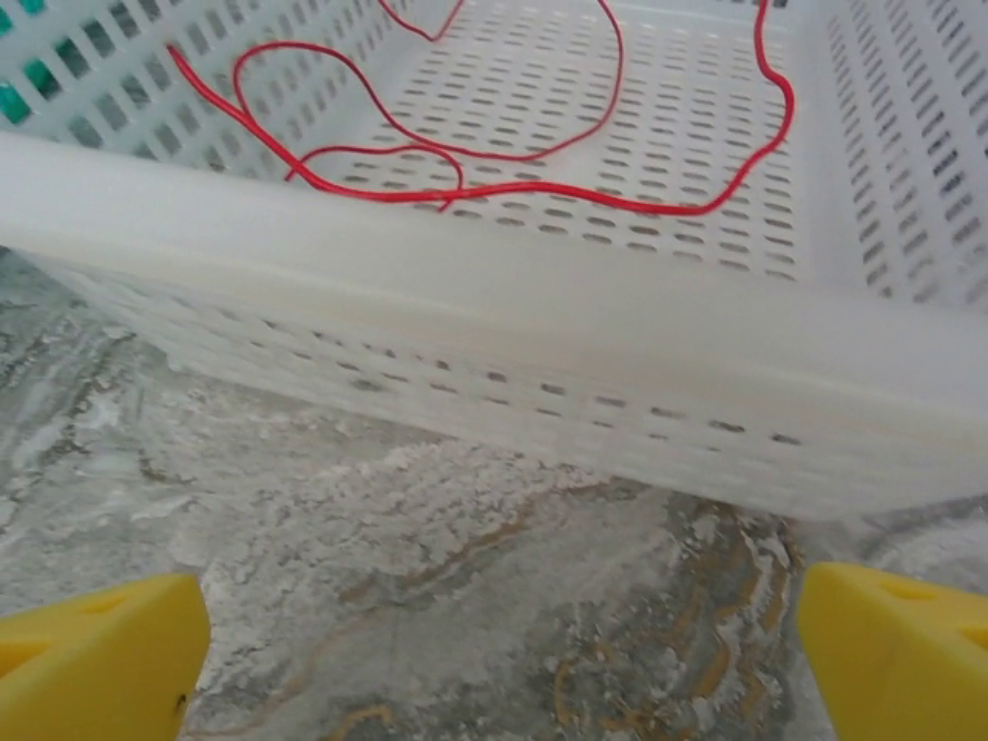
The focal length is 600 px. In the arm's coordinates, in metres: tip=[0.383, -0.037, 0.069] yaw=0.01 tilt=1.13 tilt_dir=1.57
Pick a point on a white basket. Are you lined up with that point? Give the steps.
White basket: pixel (738, 366)
Where the gripper would land if lowered straight down: (498, 679)
Error right in the image: about 0.022 m
Error up in the image: about 0.006 m
Image right, in the arm's axes = (cos(yaw), sin(yaw)) = (cos(0.01), sin(0.01)) = (1.000, 0.010)
Image up, in the arm's axes = (-sin(yaw), cos(yaw)) = (-0.010, 1.000)
Move = error right * image right + error up * image up = 0.022 * (1.000, 0.010) + 0.006 * (-0.010, 1.000) = (0.022, 0.006) m
New position = tip + move = (0.383, -0.037) + (0.022, 0.006) = (0.405, -0.031) m
Distance to move = sqrt(0.022^2 + 0.006^2) = 0.023 m
Lined up (within 0.02 m)? 0.023 >= 0.02, so no
